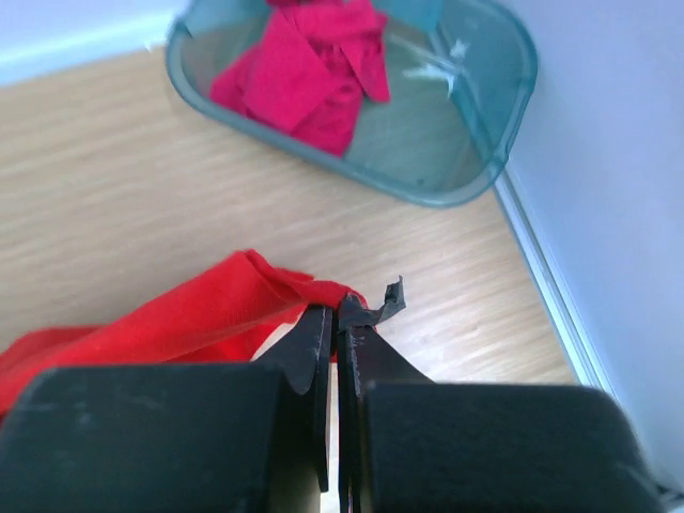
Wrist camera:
- distance point (566, 342) and point (574, 136)
Report lengths in centimeters. Reply in plain English.
- Point (574, 136) lies at a distance from point (566, 342) of about 22 cm.
- Compare the depth of point (191, 25) and point (620, 78); which is closer to the camera? Reply in plain English.
- Point (191, 25) and point (620, 78) differ in depth, and the closer of them is point (620, 78).
- please estimate depth for point (535, 237)
Report lengths in centimeters. Reply in plain English.
- From the viewpoint of this photo, point (535, 237) is 49 cm away.
- how far away is point (574, 136) from the camera in this shot
Report lengths in centimeters. Reply in plain English.
- Point (574, 136) is at a depth of 42 cm.
- For this image, determine the depth of point (485, 344). Report lengths in centimeters. Reply in plain English.
- The scene depth at point (485, 344) is 46 cm.
